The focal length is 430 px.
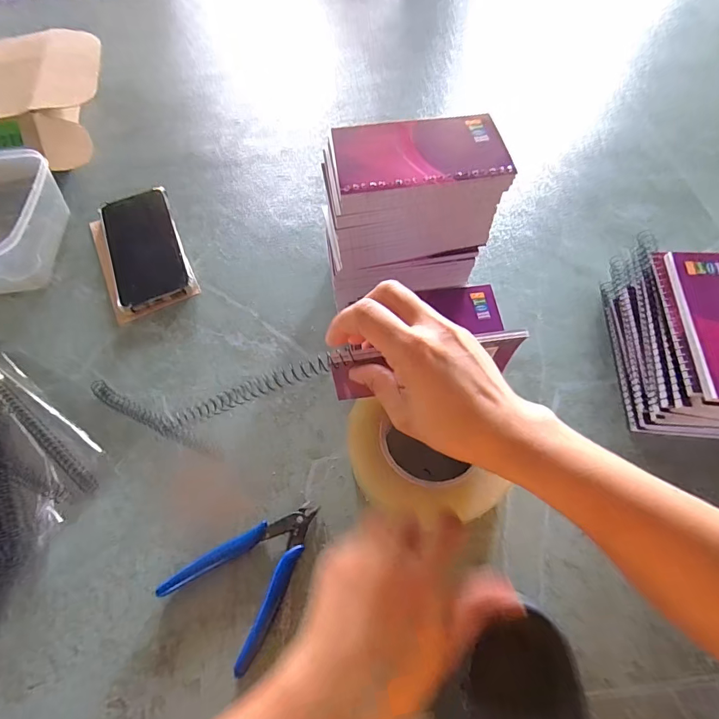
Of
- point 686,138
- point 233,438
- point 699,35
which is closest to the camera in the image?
point 233,438

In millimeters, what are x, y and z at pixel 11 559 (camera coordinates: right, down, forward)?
(-277, 160, 341)

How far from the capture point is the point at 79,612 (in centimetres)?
32.8

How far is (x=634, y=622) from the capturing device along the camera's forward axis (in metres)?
0.31

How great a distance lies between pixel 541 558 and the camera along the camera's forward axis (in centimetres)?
33.2

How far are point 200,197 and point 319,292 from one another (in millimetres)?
234

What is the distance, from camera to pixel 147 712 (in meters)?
0.30

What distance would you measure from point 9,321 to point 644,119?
2.722 feet

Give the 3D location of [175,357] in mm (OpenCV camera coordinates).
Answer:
(-184, -2, 427)

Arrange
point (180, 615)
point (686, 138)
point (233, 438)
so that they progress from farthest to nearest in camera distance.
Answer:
1. point (686, 138)
2. point (233, 438)
3. point (180, 615)

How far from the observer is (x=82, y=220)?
0.54m

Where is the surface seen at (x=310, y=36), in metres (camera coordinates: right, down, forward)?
(-0.086, -0.565, 0.747)

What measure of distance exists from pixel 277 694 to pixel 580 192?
570mm

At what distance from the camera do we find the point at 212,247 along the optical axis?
1.656ft

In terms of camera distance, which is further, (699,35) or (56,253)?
(699,35)

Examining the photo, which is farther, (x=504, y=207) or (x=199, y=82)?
(x=199, y=82)

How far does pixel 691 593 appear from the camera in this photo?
0.722ft

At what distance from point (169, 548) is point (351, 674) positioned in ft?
0.68

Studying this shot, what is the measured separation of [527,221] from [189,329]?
400 mm

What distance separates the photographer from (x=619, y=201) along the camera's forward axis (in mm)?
509

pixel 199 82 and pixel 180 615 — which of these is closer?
pixel 180 615

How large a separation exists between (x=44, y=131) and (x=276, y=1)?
0.54m

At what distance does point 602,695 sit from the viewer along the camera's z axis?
0.29 meters
